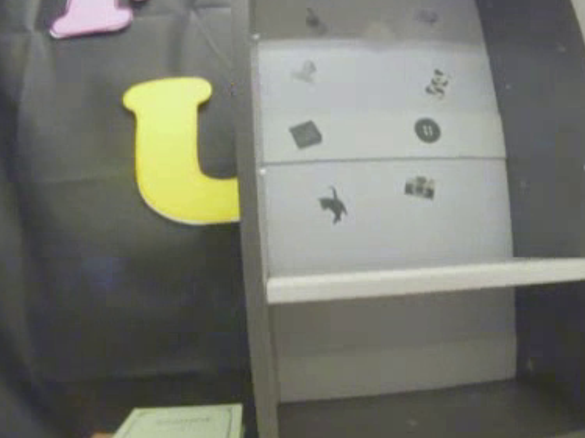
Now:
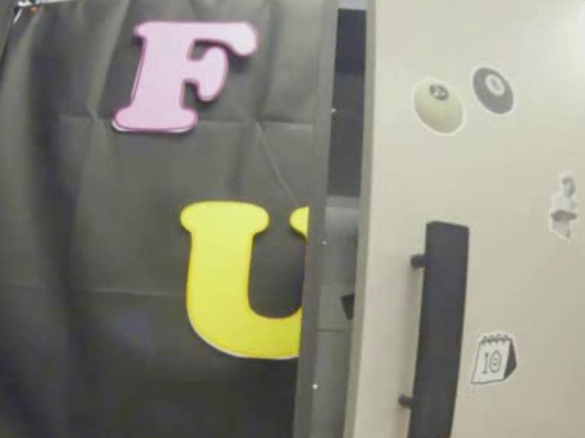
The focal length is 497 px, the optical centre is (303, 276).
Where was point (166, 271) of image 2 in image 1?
[113, 152]
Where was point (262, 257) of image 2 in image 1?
[209, 124]
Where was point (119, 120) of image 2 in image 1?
[56, 29]
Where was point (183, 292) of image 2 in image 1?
[131, 168]
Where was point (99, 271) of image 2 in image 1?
[45, 165]
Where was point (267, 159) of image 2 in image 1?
[205, 40]
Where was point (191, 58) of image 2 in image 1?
out of view
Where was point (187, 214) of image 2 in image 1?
[130, 96]
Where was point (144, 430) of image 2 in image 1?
[106, 321]
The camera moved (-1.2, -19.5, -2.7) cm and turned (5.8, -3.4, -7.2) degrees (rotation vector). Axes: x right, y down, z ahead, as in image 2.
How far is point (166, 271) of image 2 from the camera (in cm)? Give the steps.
In image 1: (113, 152)
Lens distortion: too large to triangulate
Depth ≈ 91.2 cm
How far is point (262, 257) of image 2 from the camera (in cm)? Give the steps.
In image 1: (209, 124)
Lens distortion: too large to triangulate
Depth ≈ 92.3 cm
